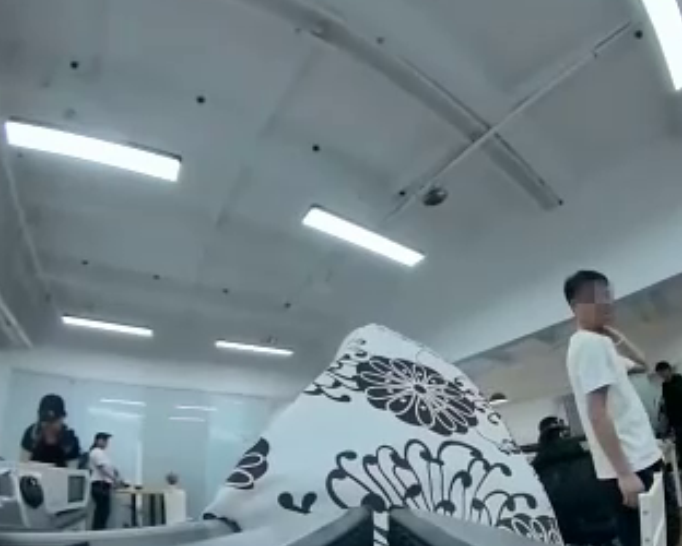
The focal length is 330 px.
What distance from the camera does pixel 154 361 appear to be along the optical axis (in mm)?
5185

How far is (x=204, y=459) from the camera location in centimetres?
460.1

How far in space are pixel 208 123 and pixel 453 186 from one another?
235.0 cm

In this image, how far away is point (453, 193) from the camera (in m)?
3.38

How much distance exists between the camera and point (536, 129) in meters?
2.56

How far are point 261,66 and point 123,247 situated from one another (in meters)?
3.00

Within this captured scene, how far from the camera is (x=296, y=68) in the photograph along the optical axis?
236.8cm

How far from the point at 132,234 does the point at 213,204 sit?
4.032ft

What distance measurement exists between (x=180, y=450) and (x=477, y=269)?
5.14 meters

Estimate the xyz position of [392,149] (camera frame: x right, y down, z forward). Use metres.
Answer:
(0.449, -1.142, 3.010)

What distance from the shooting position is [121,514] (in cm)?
332.4

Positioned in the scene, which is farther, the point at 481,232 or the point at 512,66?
the point at 481,232

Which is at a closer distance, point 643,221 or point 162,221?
point 643,221

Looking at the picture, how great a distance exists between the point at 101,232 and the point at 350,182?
3.07 meters

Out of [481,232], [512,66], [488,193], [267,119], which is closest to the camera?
[512,66]

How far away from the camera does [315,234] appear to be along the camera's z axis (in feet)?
13.35

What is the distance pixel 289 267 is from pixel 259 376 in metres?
2.45

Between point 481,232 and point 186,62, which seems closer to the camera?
point 186,62

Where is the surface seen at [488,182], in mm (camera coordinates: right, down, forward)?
(1469, -968, 3195)

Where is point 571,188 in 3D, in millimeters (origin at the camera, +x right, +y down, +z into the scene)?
(2399, -994, 3067)

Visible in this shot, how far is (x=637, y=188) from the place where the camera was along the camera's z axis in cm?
247.9

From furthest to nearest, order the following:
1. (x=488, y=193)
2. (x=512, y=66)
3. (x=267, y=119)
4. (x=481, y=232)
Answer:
(x=481, y=232) → (x=488, y=193) → (x=267, y=119) → (x=512, y=66)

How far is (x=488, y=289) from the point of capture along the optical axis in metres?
3.69
